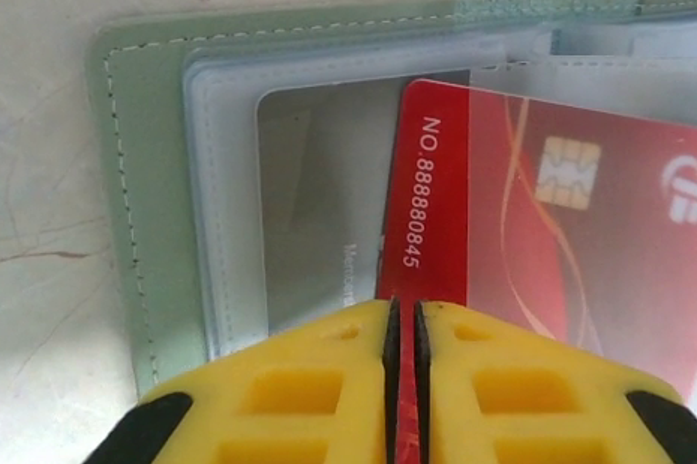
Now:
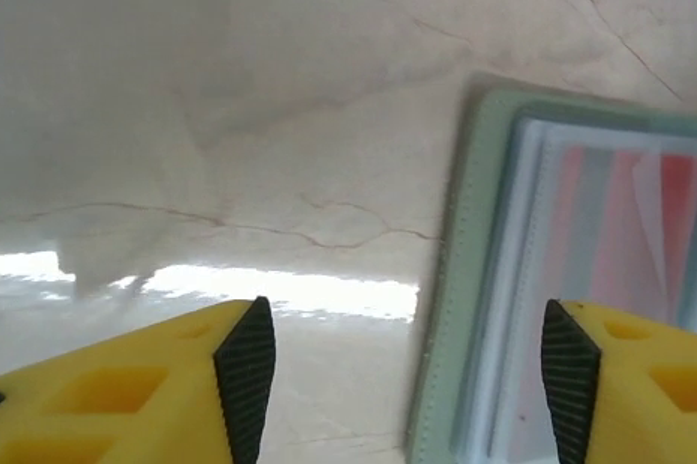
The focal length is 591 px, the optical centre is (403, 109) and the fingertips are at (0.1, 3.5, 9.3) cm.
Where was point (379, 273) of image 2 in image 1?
[9, 332]
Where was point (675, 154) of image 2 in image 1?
[495, 60]
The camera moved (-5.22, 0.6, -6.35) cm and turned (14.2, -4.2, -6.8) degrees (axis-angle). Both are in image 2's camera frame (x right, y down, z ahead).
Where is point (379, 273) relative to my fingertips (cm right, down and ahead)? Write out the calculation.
In image 1: (9, 332)
Lens distortion: small
Without the rotation = (9, 332) rotated by (-14.2, 4.2, 6.8) degrees = (-8, 451)
Parallax in x = -8 − 379 = -387 px
Pixels from centre = -8 − 403 = -411 px
Depth = (focal length × move right − pixels from centre × move ahead) / parallax = (591 × (-5.22) − (-411) × (-6.35)) / (-387) = (-3085.02 − 2609.85) / (-387) = -5694.87 / (-387) = 14.7 cm
Right of the camera = (x − centre x) × depth / focal length = (379 − 403) × 14.7 / 591 = -0.6 cm
Down from the camera = (y − centre y) × depth / focal length = (273 − 109) × 14.7 / 591 = 4.1 cm
From the fingertips = (right, down, depth) − fingertips = (-0.6, 4.1, 14.7) − (0.1, 3.5, 9.3) = (-0.7, 0.6, 5.4) cm
Between the fingers? no
